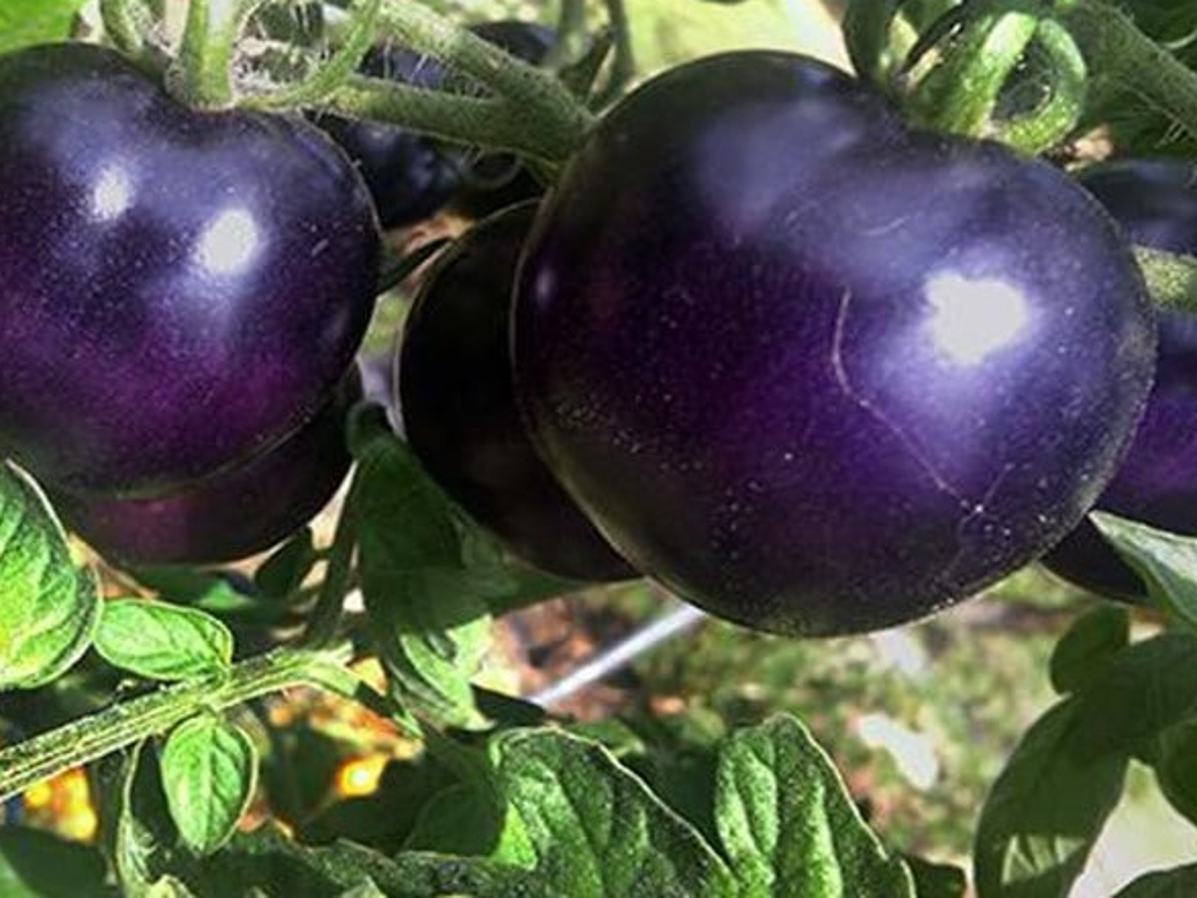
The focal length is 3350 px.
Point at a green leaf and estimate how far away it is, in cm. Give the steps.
Position in the image: (414, 580)
Edge pixels: (378, 421), (451, 723)
Apparent span = sqrt((451 - 378)^2 + (723 - 421)^2) = 311 px
Real span: about 2.9 cm
Distance from the camera = focal length * real span / apparent span = 3350 * 2.9 / 311 = 31.2 cm
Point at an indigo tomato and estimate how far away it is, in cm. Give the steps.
Position in the image: (820, 345)
Edge pixels: (527, 254), (1126, 437)
Apparent span = sqrt((1126 - 527)^2 + (437 - 254)^2) = 626 px
Real span: about 5.0 cm
Distance from the camera = focal length * real span / apparent span = 3350 * 5.0 / 626 = 26.8 cm
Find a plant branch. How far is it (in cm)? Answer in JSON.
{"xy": [429, 35], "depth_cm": 28.7}
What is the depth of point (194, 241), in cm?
27.8
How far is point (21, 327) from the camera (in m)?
0.280
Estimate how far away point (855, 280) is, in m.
0.261
